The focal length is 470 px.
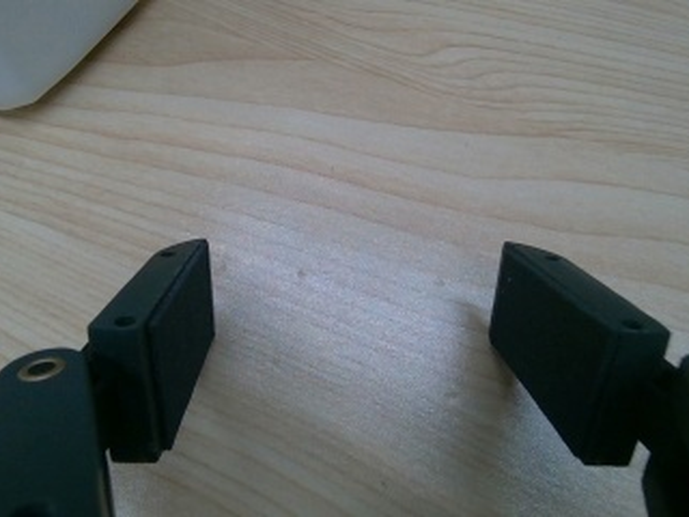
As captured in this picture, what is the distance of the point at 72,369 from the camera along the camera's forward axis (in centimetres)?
5.9

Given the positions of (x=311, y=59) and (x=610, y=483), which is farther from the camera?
(x=311, y=59)

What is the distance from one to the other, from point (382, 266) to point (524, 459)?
0.168 feet

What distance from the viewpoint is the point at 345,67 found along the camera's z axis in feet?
0.490

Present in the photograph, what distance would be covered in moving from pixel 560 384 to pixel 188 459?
0.071m

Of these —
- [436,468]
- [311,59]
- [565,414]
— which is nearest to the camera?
[565,414]

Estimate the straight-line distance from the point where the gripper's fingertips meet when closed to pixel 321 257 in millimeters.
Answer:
11

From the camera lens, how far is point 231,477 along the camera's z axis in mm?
91

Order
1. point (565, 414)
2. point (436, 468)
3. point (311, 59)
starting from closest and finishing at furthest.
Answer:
point (565, 414)
point (436, 468)
point (311, 59)

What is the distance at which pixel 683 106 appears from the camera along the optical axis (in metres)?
0.149

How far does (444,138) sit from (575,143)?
0.038 m

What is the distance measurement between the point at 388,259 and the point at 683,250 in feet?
0.249

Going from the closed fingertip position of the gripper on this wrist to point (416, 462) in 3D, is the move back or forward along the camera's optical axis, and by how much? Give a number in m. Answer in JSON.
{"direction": "back", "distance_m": 0.018}

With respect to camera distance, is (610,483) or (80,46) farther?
(80,46)

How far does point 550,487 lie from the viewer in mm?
95

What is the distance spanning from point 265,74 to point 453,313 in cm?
9.3

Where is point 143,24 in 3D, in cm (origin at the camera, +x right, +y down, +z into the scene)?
(-6.9, -8.0, 15.4)

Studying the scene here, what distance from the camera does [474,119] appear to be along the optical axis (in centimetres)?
14.1

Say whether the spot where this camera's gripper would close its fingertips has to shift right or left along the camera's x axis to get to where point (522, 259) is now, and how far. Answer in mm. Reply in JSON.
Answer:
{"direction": "right", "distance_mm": 30}

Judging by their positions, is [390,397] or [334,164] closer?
[390,397]

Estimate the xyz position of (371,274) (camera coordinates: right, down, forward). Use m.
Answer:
(0.006, 0.004, 0.115)

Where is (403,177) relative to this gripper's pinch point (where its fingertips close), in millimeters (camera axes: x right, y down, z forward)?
(14, -29, 17)

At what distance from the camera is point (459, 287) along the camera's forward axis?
4.52 inches

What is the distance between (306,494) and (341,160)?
0.084m

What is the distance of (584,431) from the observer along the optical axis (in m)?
0.071

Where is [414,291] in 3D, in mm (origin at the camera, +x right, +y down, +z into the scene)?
(17, 8, 113)

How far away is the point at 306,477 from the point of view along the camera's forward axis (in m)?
0.092
